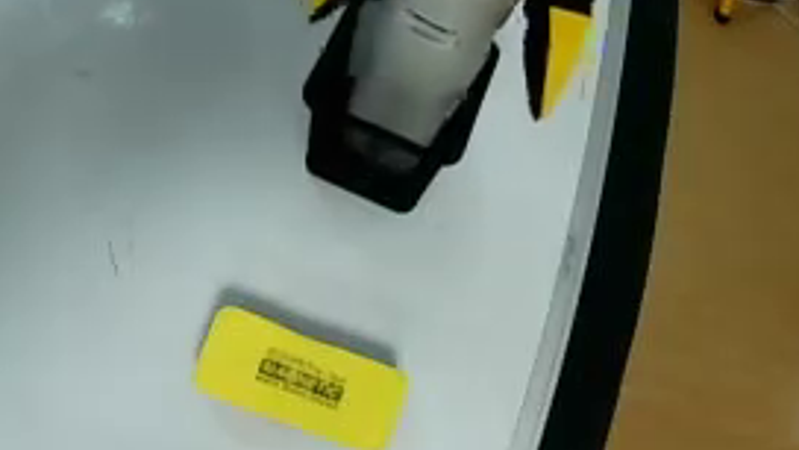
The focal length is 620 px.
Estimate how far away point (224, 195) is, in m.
0.362
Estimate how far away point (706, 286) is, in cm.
126.9
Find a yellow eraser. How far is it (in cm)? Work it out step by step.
Position in the image: (262, 366)
Edge pixels: (206, 345), (399, 417)
Span in the image = sqrt((399 - 206)**2 + (417 - 345)**2) = 206 px
True span ~ 10.8 cm
Depth = focal length * true span / span in the image = 620 * 10.8 / 206 = 32.5 cm
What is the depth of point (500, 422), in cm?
35.4
